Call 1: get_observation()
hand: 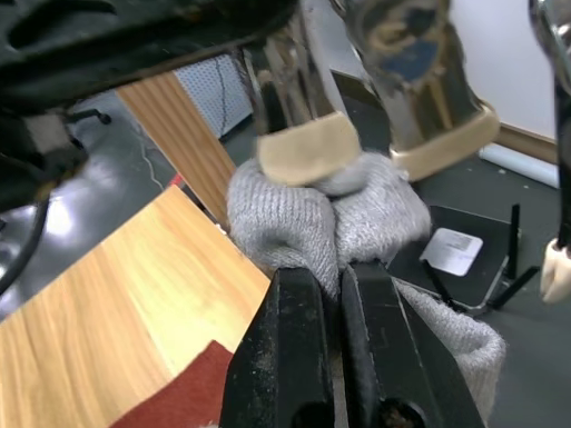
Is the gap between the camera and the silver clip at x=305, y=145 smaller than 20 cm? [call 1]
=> yes
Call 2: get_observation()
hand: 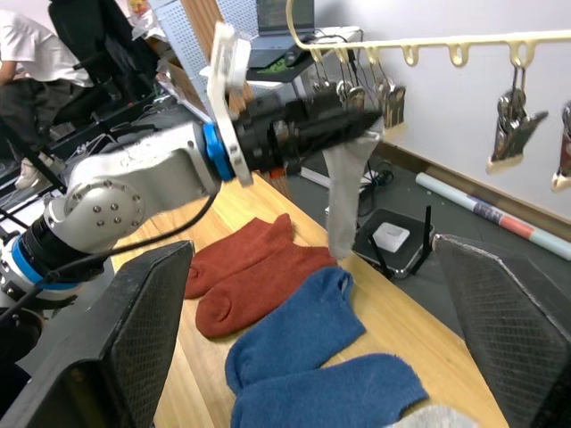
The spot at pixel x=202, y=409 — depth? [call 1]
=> around 28.7 cm
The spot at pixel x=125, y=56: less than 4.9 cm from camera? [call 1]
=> no
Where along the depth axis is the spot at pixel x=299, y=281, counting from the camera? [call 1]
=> around 8.2 cm
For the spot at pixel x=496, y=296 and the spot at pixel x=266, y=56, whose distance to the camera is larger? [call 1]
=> the spot at pixel x=496, y=296
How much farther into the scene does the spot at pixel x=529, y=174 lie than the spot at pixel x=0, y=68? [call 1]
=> around 96.5 cm
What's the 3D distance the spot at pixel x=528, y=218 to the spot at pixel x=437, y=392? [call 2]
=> around 102.0 cm
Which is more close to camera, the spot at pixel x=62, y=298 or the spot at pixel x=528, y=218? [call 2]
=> the spot at pixel x=62, y=298
